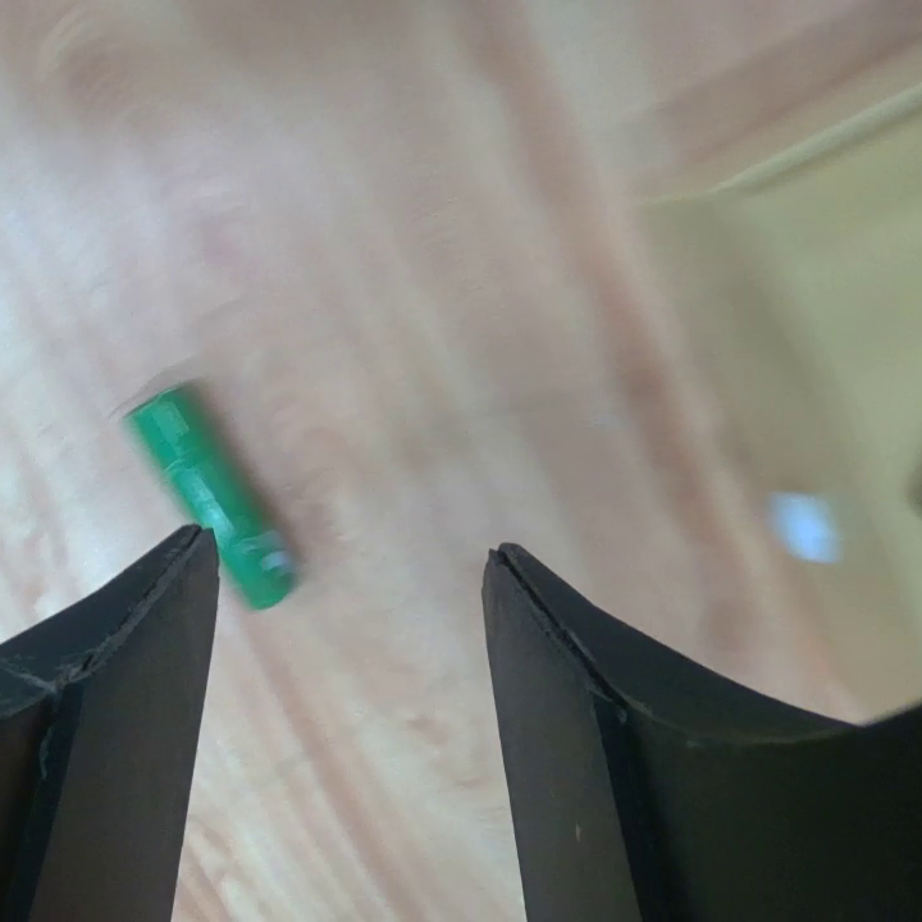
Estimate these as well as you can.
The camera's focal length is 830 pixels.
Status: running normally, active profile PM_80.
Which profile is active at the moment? PM_80
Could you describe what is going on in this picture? Two dark gripper fingers reach in from the bottom over a pale, wood-grained surface. A small green cylinder lies near the left finger. On the right is part of a blurry yellowish-beige container-like object, with a small pale blue patch on it.
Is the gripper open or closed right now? It's open.
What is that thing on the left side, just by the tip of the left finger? It is a small green cylinder.
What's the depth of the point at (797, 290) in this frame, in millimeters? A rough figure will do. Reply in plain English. In this image, the depth of the point at (797, 290) is roughly 239 mm.
